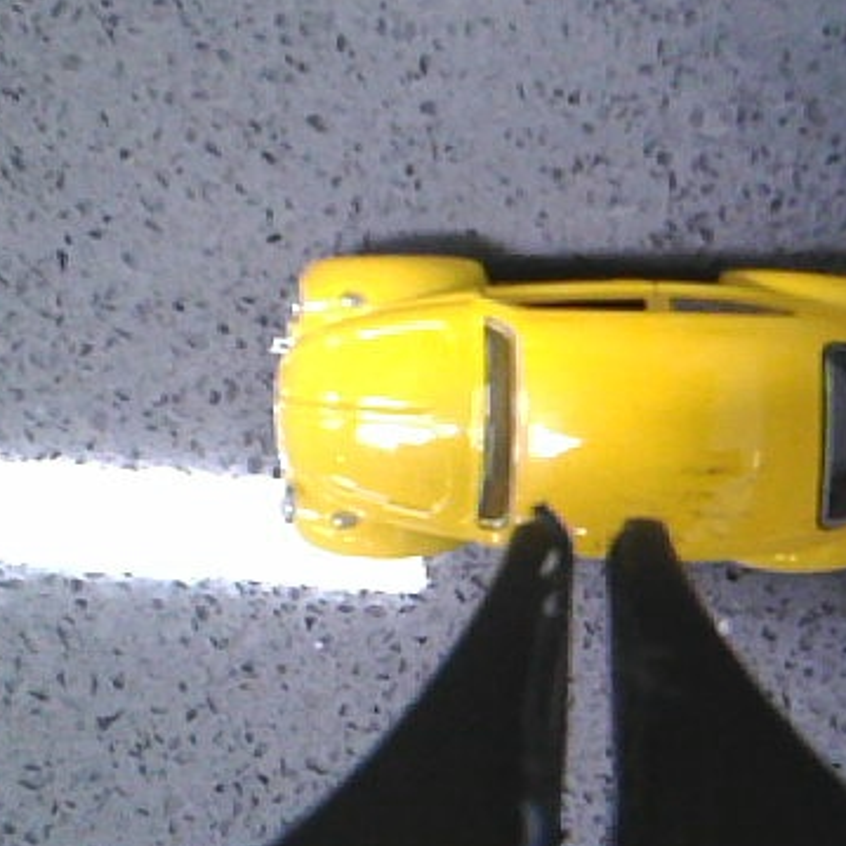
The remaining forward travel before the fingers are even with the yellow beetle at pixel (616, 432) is 4.5 centimeters.
